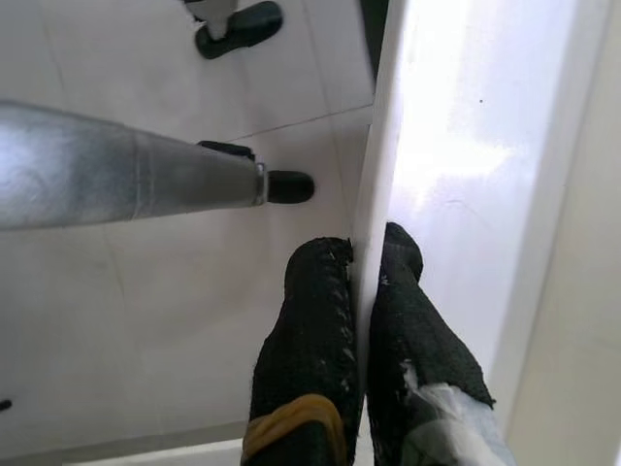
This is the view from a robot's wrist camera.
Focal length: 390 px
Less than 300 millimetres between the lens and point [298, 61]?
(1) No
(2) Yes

1

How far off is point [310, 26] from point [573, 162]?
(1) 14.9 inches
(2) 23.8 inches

2

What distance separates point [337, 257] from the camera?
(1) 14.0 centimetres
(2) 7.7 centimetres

2

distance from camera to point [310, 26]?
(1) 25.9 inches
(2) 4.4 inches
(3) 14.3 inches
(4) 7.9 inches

1

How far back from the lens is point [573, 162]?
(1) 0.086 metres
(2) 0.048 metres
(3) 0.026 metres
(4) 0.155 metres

4

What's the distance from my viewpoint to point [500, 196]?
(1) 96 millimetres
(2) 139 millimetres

2

